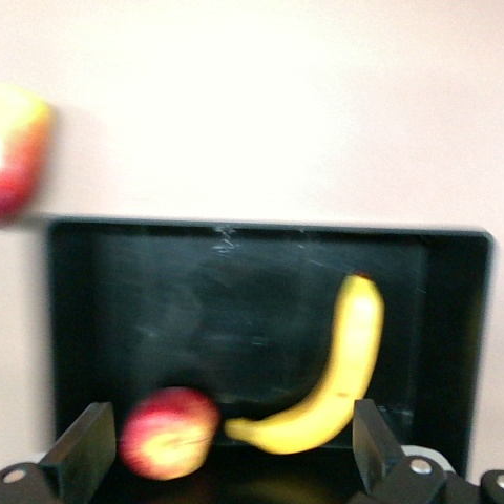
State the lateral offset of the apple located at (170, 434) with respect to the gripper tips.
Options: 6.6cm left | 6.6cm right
6.6cm left
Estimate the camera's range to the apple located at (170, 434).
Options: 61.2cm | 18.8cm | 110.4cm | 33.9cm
33.9cm
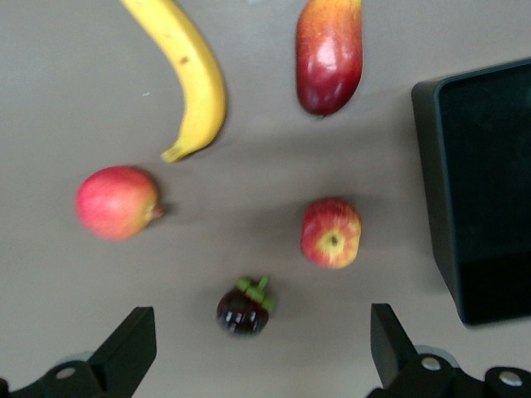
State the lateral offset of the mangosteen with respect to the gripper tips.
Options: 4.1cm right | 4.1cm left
4.1cm left
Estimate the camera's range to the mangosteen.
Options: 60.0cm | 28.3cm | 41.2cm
41.2cm
